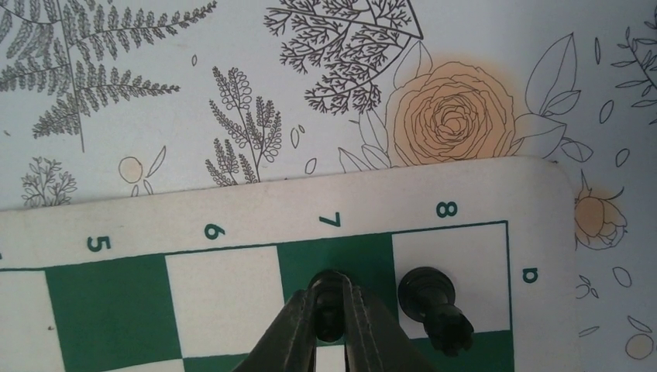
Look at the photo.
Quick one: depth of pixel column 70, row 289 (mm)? Roughly 108 mm
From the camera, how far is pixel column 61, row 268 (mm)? Roughly 107 mm
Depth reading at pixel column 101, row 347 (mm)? Roughly 111 mm
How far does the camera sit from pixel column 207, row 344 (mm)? Roughly 111 mm
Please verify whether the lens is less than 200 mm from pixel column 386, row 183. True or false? True
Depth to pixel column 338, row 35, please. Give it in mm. Roughly 101 mm
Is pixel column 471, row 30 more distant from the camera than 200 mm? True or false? False
